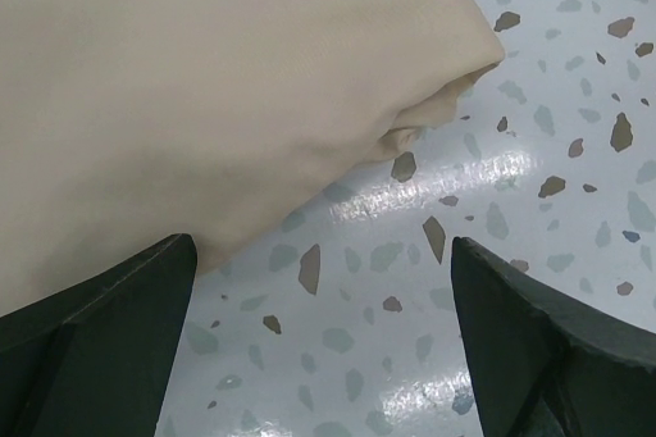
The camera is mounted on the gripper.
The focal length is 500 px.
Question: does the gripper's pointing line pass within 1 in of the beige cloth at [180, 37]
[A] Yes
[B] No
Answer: [B] No

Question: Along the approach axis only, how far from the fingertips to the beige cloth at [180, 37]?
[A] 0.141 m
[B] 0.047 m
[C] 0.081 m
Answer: [B] 0.047 m

